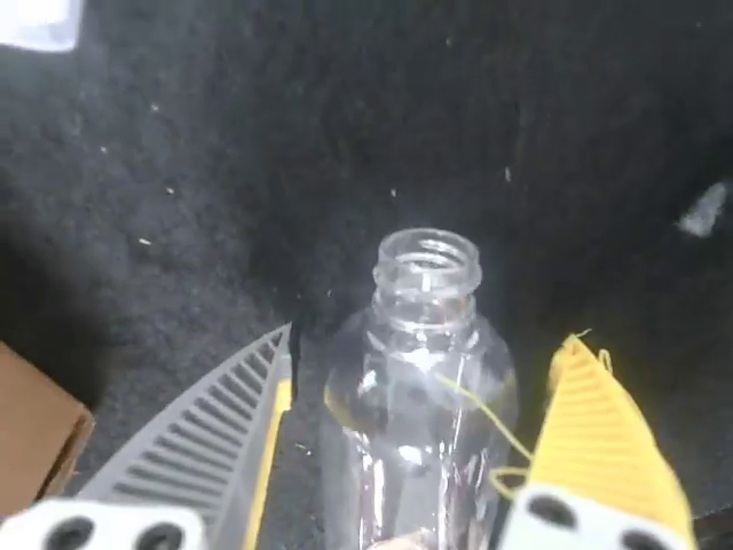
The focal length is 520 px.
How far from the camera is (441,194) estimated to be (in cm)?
11.6

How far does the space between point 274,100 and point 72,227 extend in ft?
0.182

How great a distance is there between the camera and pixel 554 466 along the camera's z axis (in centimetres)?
8.5

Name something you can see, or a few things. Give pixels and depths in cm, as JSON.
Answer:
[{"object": "held bottle", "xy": [424, 391], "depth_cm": 10.6}, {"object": "topless bottle", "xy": [418, 414], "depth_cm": 10.5}]

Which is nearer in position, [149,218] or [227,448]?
[227,448]

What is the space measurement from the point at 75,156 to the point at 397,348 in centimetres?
8.0

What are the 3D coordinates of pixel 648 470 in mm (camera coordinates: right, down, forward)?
(48, 33, 84)

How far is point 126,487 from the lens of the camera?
0.079 metres

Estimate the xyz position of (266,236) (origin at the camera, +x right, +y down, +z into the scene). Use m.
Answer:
(-0.020, -0.007, 0.121)

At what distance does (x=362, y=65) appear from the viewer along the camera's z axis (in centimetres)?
10.4

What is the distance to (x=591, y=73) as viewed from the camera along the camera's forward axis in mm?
105

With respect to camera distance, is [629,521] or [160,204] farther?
[160,204]

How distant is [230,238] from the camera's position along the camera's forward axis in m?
0.121

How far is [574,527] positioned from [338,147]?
80 mm

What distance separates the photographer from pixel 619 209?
0.388 ft

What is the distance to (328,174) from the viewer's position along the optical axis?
0.114 meters

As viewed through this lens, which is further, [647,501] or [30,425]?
[30,425]

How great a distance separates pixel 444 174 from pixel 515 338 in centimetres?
4.9
